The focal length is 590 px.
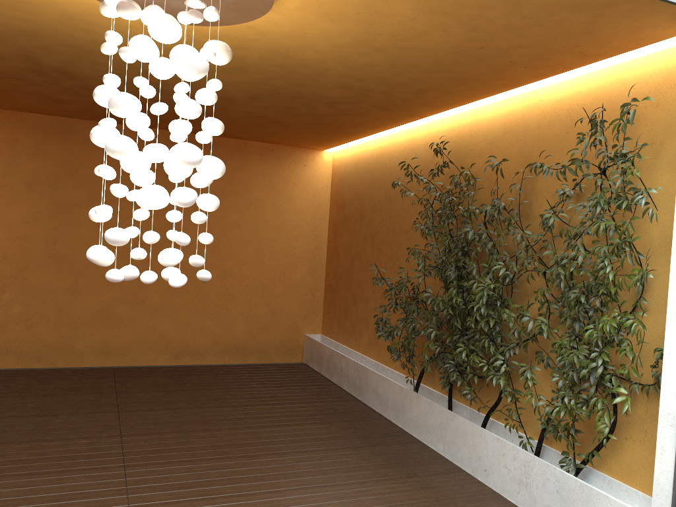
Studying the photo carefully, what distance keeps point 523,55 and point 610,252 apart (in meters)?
1.35

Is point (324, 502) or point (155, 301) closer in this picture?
point (324, 502)

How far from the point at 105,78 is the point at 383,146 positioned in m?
4.46

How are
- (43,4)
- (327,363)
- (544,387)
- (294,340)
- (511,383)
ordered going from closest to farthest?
(43,4) < (544,387) < (511,383) < (327,363) < (294,340)

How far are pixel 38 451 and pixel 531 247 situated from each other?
399cm

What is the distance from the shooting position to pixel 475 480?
443cm

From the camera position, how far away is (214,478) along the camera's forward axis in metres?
4.16

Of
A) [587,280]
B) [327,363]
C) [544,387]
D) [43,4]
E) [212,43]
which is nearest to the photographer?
[212,43]

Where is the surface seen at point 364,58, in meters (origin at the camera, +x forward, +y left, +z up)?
(3.98, -0.18, 1.33)

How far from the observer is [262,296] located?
26.2 ft

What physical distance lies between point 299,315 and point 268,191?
5.83 feet

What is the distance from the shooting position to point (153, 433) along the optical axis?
498 centimetres

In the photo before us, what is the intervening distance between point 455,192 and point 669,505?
3086 mm

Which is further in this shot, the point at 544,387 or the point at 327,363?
the point at 327,363

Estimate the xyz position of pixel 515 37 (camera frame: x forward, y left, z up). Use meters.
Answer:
(3.41, -1.03, 1.26)

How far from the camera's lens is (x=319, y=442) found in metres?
5.02

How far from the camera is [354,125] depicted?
6.29 m

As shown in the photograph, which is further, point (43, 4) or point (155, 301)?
point (155, 301)

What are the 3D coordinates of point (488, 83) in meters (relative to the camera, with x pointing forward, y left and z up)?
(4.38, -1.13, 1.27)

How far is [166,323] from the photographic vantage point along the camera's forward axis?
752 centimetres

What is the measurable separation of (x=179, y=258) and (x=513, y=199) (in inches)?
110

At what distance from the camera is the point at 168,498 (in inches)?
149

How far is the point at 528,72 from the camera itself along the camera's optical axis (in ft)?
13.3
